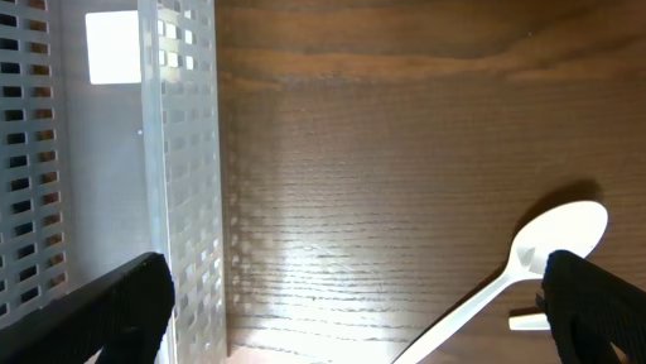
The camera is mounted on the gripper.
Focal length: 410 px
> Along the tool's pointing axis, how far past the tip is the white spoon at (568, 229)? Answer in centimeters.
13 cm.
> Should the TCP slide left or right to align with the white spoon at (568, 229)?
Right.
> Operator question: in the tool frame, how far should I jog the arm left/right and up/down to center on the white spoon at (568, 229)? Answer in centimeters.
13 cm to the right / 8 cm down.
